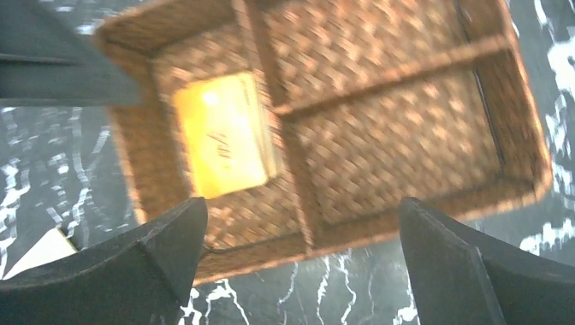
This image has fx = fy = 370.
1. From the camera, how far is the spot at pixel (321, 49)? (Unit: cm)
roughly 30.4 centimeters
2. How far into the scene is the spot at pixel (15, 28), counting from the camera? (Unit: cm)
roughly 18.9 centimeters
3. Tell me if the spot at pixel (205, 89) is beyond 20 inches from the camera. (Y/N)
N
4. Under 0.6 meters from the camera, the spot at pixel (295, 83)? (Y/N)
Y
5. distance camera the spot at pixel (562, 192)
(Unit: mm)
roughly 276 millimeters
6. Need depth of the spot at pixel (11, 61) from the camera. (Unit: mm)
roughly 187 millimeters
